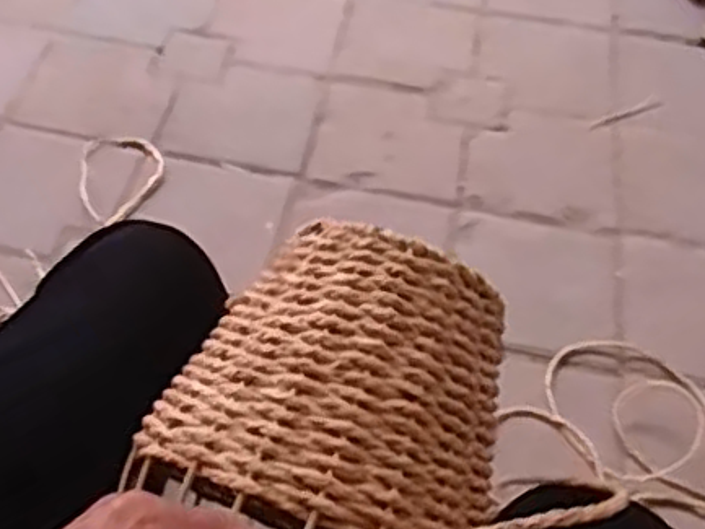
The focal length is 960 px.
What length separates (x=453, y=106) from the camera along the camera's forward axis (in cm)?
134.8

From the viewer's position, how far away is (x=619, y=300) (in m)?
1.164

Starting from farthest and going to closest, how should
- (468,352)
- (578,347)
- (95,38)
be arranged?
(95,38) > (578,347) > (468,352)

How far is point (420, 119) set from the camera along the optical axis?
4.349 ft

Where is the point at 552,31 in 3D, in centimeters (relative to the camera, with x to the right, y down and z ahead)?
(30.5, -35.9, 146.3)

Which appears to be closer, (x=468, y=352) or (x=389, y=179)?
(x=468, y=352)

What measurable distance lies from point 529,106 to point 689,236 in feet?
0.907

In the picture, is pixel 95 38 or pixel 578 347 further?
pixel 95 38

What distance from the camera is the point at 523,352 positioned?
1.099 meters

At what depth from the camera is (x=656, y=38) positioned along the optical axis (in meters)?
1.462

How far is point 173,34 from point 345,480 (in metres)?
1.120

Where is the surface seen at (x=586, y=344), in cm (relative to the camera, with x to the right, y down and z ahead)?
(26.4, 8.8, 111.3)

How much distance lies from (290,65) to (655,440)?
71.7cm

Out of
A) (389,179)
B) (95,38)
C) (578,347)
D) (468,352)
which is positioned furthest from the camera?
(95,38)

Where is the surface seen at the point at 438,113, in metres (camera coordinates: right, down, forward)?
(0.119, -0.214, 1.336)

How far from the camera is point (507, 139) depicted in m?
1.315

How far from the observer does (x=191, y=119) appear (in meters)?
1.291

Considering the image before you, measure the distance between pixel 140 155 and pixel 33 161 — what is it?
137 mm

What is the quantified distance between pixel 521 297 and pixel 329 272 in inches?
27.39

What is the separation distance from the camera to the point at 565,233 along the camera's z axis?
121.3 centimetres

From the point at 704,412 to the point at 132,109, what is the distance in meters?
0.802

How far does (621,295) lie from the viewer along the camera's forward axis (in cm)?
116.8

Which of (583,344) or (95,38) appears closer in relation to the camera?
(583,344)
